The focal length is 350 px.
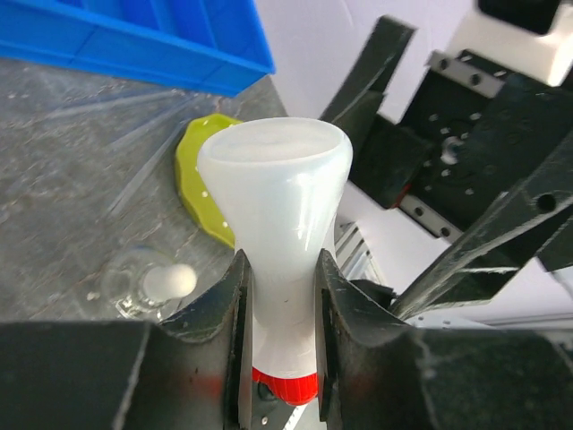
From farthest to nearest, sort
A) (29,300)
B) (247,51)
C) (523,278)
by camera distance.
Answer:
1. (523,278)
2. (247,51)
3. (29,300)

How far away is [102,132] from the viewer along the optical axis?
1.215ft

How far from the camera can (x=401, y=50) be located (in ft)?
0.622

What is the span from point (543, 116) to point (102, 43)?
0.363m

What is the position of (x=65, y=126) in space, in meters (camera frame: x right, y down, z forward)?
(-0.223, -0.088, 0.343)

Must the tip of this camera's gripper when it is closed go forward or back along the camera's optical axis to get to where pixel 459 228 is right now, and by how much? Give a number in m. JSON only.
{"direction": "forward", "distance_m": 0.053}

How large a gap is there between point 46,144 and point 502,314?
823mm

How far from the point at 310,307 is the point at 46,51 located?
352mm

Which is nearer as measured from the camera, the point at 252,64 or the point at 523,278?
the point at 252,64

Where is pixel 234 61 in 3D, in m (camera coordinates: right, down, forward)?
(-0.072, -0.195, 0.441)

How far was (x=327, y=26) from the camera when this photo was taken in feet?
2.044

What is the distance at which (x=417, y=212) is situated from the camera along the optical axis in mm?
220

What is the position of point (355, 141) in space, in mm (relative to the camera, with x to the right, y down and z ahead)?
(40, -47, 219)

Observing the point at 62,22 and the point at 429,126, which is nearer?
the point at 429,126

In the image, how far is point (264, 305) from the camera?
0.137 m

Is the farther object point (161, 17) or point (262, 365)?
point (161, 17)

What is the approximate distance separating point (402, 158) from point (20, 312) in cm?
31.0

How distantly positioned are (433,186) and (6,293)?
326 millimetres

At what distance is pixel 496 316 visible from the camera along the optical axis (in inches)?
28.69

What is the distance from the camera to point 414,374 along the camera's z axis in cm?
3.8

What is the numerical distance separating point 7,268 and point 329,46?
22.88 inches

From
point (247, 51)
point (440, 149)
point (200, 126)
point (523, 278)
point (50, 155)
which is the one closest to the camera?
point (440, 149)

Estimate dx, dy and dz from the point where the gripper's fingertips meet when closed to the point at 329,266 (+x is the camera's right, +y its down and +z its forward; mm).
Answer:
(15, -1, -28)

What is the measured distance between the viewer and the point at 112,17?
1.366 feet

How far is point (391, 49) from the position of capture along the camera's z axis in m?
0.190

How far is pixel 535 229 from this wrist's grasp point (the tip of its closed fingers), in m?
0.118

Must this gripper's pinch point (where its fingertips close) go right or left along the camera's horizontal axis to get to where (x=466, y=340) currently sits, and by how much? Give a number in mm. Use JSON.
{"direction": "right", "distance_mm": 18}
